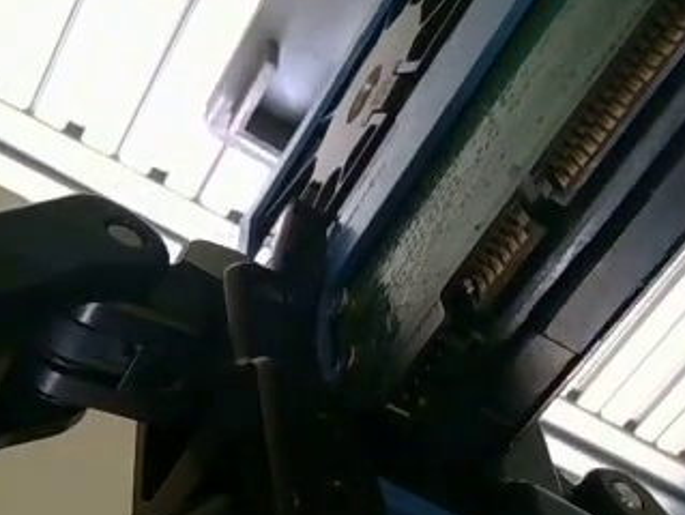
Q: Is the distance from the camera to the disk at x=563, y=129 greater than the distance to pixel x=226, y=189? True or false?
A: false
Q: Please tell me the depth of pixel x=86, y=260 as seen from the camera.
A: 10.3 cm
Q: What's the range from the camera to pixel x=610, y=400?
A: 43.8 cm
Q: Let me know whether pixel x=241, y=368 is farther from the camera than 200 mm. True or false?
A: false
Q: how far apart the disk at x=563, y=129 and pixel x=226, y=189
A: 29.4 cm
